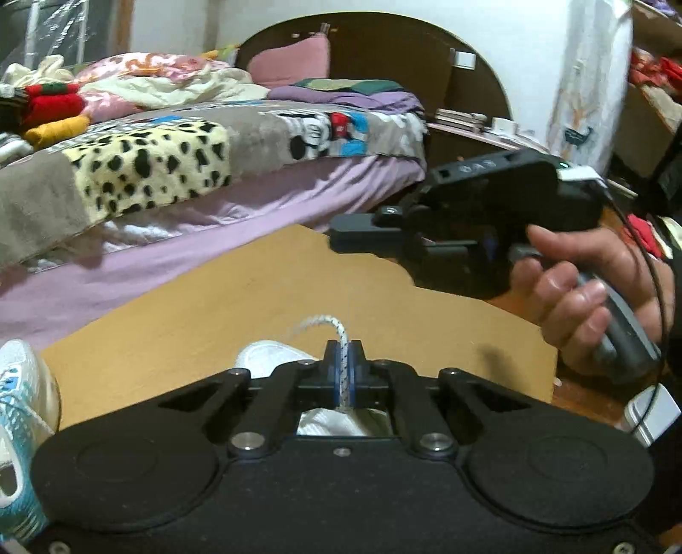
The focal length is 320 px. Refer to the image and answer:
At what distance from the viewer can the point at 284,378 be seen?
91 millimetres

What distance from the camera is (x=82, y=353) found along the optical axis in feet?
0.89

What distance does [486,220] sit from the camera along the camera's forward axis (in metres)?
0.18

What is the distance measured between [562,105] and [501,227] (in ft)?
3.51

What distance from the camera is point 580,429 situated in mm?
52

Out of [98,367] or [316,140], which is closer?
[98,367]

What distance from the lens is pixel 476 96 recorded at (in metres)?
1.18

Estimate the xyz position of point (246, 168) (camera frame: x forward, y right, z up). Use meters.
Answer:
(0.577, -0.187, 0.208)

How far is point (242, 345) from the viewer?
33.2 cm

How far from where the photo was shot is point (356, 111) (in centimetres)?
91.0

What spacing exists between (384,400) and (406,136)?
116.0 centimetres

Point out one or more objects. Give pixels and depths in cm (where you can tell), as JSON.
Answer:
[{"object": "white braided shoelace", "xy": [344, 362]}, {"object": "tan wooden tabletop", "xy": [212, 307], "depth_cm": 37.8}, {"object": "white mesh sneaker", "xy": [273, 358]}]

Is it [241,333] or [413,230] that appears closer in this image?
[413,230]

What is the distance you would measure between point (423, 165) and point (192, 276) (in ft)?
3.51

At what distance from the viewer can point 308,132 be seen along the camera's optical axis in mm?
699

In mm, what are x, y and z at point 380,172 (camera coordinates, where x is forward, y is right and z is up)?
(979, 120, 328)

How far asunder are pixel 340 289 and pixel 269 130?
0.39 m

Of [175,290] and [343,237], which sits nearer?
[343,237]
